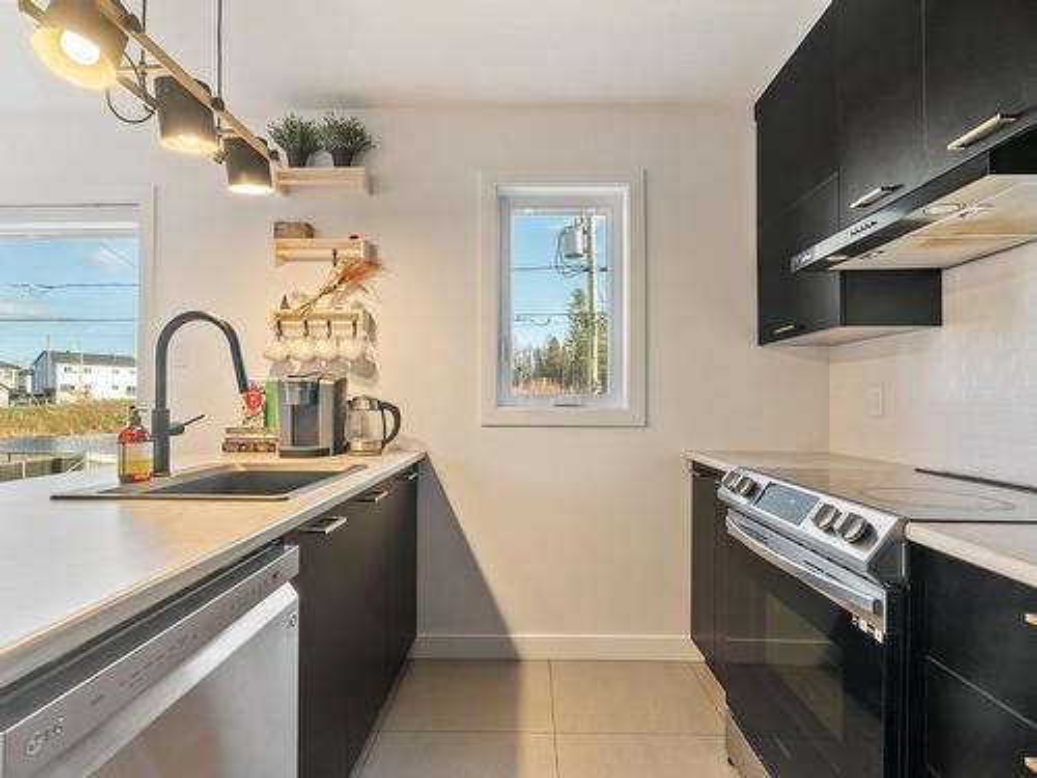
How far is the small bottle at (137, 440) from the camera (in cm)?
150.5
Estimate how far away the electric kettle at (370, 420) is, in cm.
246.7
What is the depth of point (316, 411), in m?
2.22
